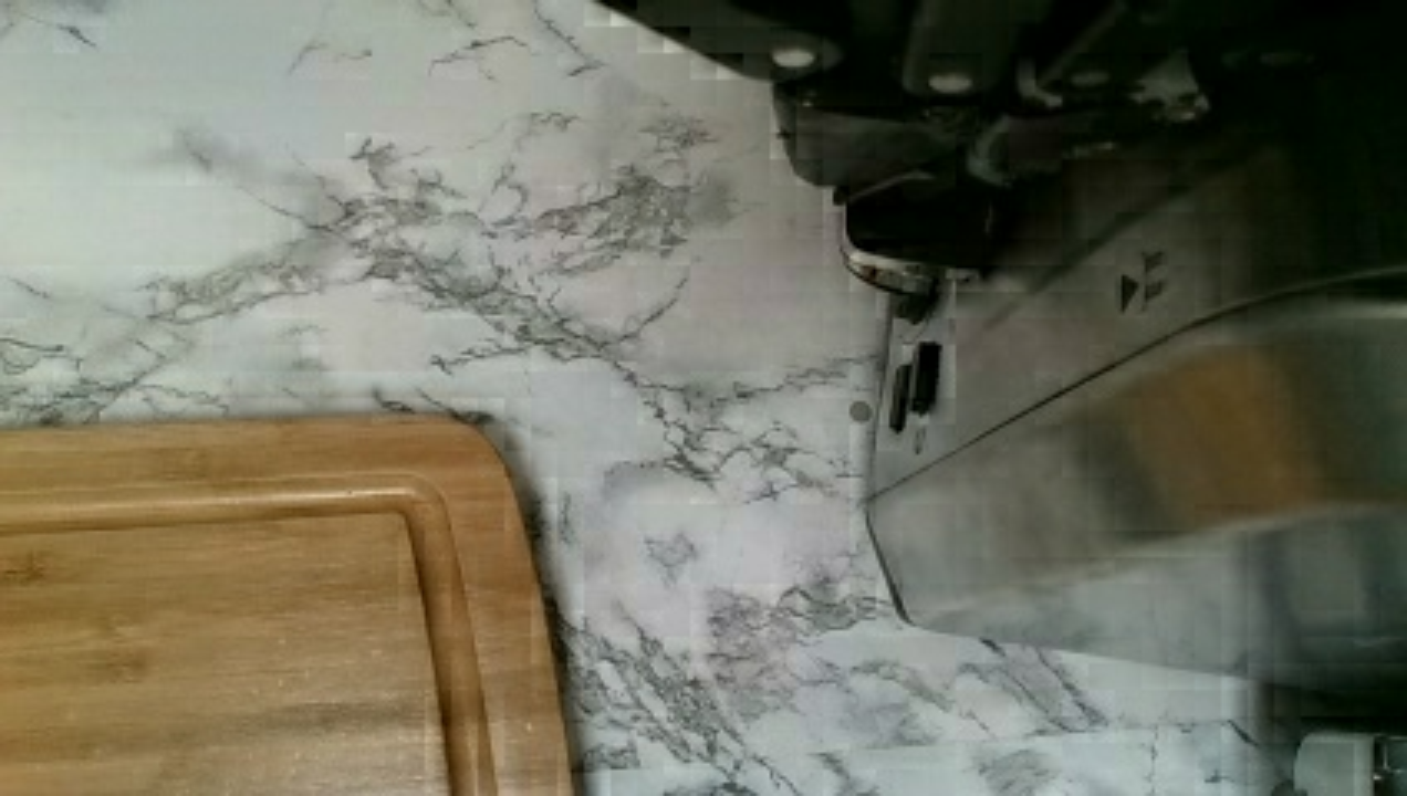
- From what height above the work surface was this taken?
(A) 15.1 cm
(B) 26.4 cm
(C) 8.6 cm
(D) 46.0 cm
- (B) 26.4 cm
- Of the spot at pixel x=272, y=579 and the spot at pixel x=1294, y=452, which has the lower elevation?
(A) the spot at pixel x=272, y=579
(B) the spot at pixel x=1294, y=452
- (A) the spot at pixel x=272, y=579
